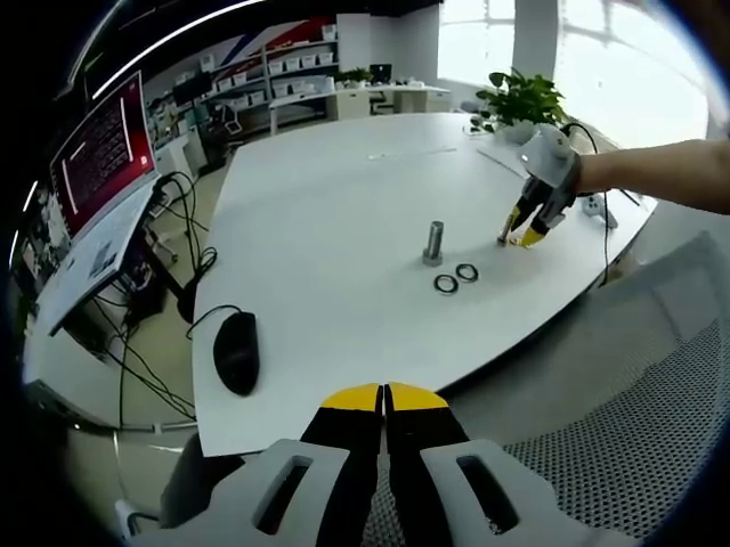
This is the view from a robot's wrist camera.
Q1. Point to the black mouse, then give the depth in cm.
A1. <235, 349>, 24.1 cm

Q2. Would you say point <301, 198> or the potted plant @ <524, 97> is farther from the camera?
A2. The potted plant @ <524, 97>.

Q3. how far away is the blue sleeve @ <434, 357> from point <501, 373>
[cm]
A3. Can't see any blue sleeve.

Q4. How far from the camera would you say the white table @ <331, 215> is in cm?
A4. 45.2 cm.

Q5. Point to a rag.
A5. Can't see any rag.

